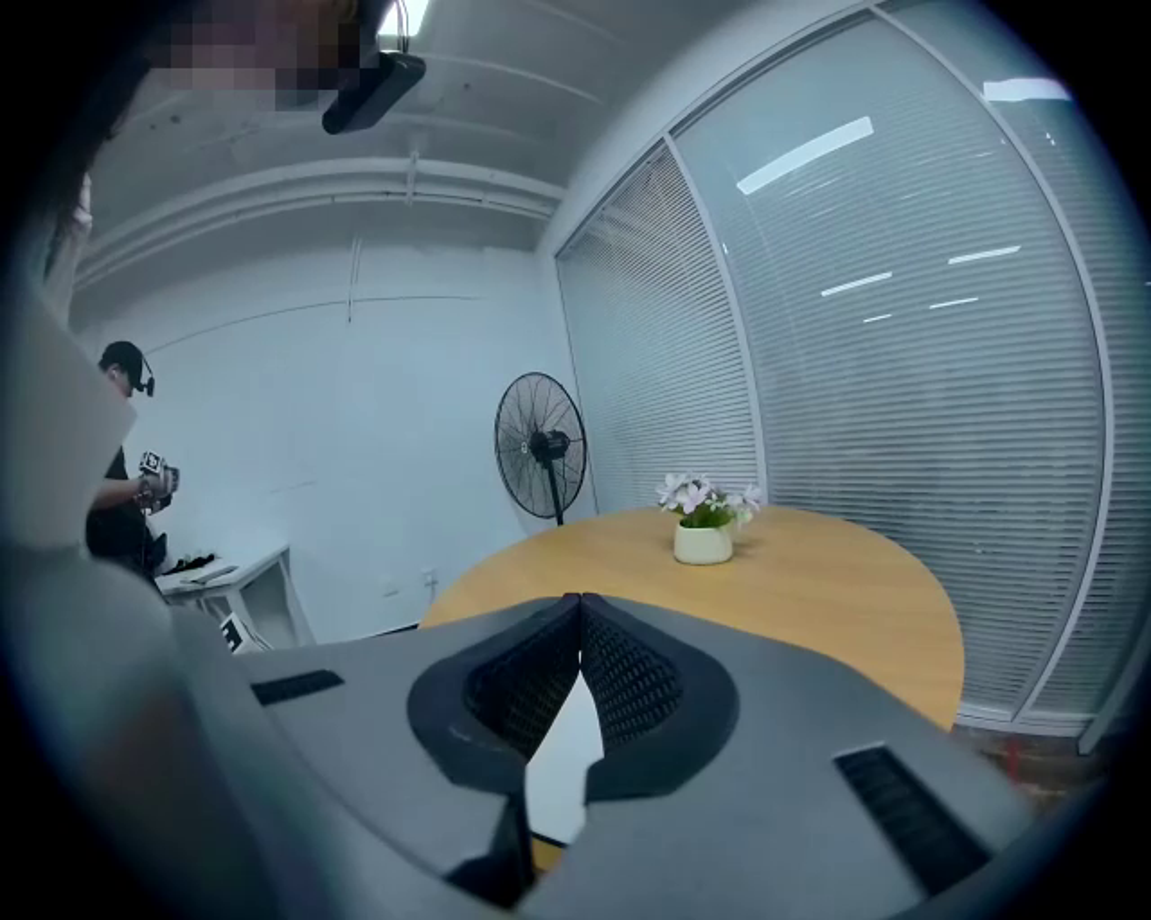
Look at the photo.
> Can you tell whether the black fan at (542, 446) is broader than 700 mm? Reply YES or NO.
NO.
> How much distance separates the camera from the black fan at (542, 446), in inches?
56.6 in.
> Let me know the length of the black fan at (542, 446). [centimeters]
78.0 cm.
